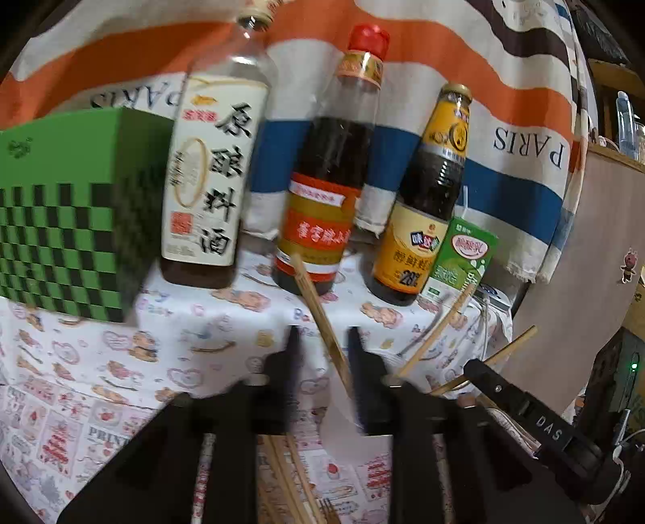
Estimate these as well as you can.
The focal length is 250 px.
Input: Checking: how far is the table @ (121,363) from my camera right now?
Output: approx. 15.7 centimeters
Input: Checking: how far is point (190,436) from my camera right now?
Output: approx. 5.5 centimeters
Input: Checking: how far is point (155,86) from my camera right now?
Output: approx. 16.0 centimeters
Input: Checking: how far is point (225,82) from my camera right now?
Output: approx. 12.0 centimeters
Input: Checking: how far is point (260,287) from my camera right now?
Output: approx. 21.2 centimeters
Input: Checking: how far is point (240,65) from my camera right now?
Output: approx. 11.9 centimeters
